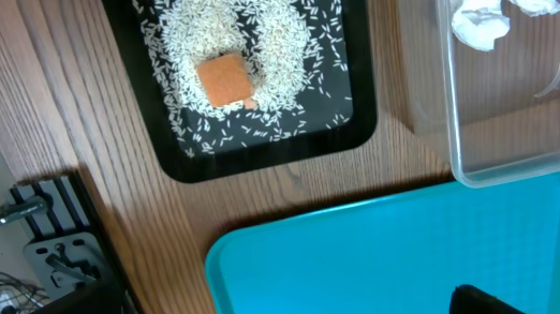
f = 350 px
Would a 23 millimetres slot accommodate the orange cube widthwise? Reply YES or NO.

NO.

Who's farther from the camera here, the teal tray near <335, 279> or the black tray near <188, 169>? Tell me briefly.

The teal tray.

I want to know how far the orange cube is from the camera. No need to be exact. Tell me briefly.

Maybe 280 millimetres.

